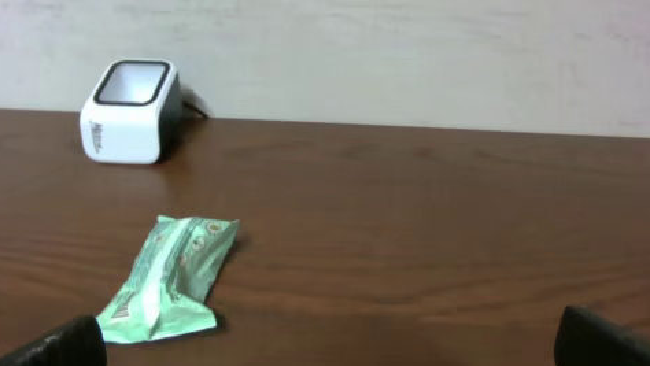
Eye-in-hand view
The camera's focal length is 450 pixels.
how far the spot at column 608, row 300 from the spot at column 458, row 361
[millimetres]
The Euclidean distance from the spot at column 608, row 300 to the spot at column 458, row 361 measures 142 millimetres.
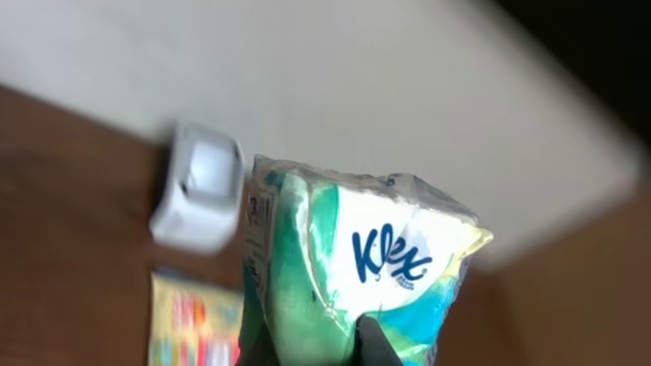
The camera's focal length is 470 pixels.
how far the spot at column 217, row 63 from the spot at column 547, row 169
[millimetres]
The Euclidean distance from the spot at column 217, row 63 to the spot at column 547, row 169 measures 625 millimetres.
